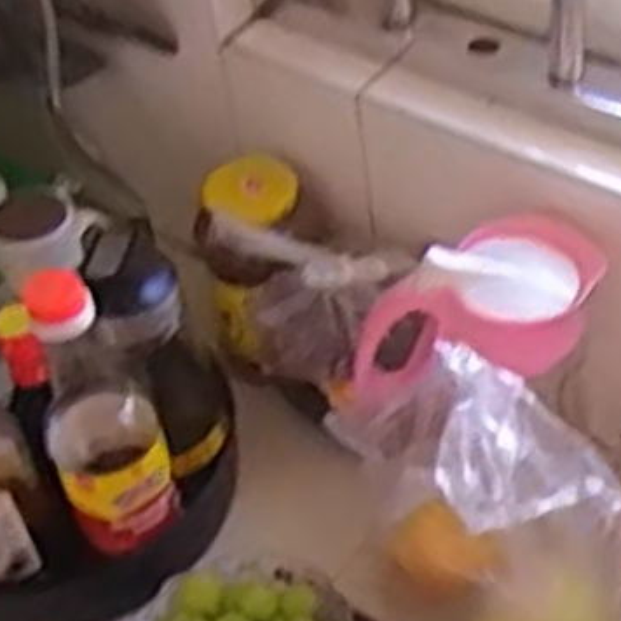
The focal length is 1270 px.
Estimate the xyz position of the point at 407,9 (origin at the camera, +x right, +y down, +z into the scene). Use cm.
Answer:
(6.6, -20.2, 85.4)

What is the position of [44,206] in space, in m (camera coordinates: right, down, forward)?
(-0.174, -0.068, 0.862)

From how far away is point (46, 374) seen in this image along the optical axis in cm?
79.3

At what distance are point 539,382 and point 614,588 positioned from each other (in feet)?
0.450

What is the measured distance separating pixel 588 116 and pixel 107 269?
0.316 meters

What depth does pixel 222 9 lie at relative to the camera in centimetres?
90.2

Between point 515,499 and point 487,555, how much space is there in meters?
0.145

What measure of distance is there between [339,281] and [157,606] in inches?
9.33

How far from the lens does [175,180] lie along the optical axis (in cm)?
98.3

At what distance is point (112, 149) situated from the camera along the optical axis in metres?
1.001

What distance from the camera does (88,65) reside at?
0.963 meters

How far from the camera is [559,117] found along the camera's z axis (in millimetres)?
814

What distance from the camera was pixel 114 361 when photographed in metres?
0.800

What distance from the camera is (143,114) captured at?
0.976 m

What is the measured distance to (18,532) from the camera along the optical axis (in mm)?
808

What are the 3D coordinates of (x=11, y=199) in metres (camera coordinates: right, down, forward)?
(-0.199, -0.074, 0.876)
